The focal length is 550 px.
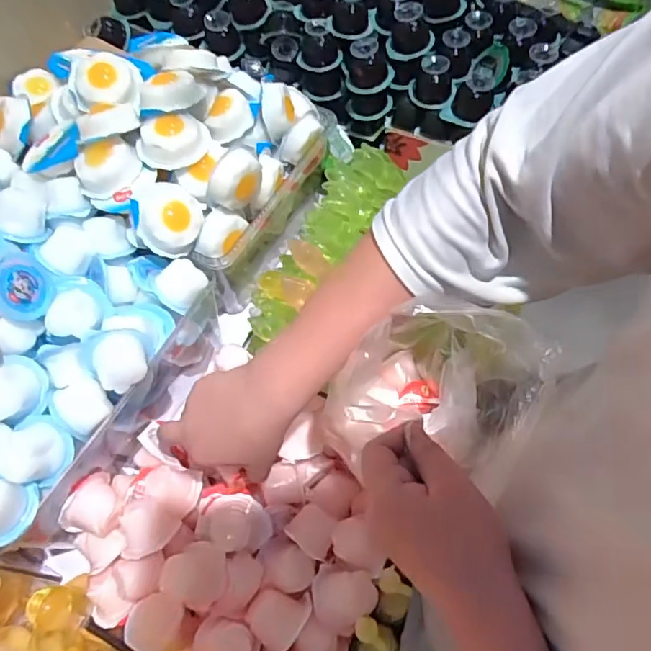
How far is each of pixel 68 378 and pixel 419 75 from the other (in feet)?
1.667

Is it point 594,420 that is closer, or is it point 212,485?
point 594,420

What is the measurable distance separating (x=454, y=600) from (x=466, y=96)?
0.531 metres

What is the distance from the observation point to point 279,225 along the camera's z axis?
26.72 inches

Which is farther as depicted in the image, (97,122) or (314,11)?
(314,11)

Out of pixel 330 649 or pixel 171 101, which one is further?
pixel 171 101

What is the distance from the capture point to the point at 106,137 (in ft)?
1.745

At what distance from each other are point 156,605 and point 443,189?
1.396ft

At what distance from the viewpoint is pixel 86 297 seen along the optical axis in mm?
508

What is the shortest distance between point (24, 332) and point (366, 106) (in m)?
0.484

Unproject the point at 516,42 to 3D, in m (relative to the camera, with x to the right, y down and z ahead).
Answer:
(0.237, -0.350, 0.684)

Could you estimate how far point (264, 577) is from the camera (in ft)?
1.695

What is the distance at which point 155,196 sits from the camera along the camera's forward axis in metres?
0.551

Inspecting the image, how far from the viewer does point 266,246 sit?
2.408 feet

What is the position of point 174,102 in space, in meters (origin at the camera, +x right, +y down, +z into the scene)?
(-0.149, -0.220, 0.546)

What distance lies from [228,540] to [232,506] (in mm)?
36

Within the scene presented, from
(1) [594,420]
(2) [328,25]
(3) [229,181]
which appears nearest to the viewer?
(1) [594,420]

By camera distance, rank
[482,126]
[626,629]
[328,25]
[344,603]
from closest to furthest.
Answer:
[626,629] < [482,126] < [344,603] < [328,25]

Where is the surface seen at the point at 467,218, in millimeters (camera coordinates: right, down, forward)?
(96, -73, 376)

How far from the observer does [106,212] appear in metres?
0.558

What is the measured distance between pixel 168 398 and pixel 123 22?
52.0 centimetres

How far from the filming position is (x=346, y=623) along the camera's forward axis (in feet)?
1.587

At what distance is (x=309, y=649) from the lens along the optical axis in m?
0.480
